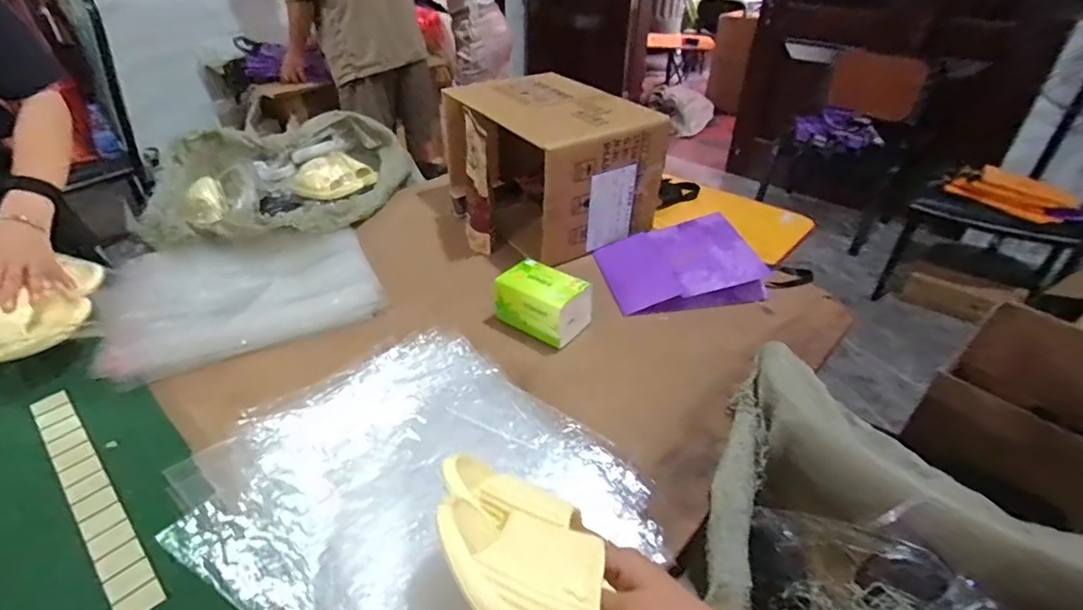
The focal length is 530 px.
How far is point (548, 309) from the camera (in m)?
0.805
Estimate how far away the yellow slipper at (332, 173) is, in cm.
123.1
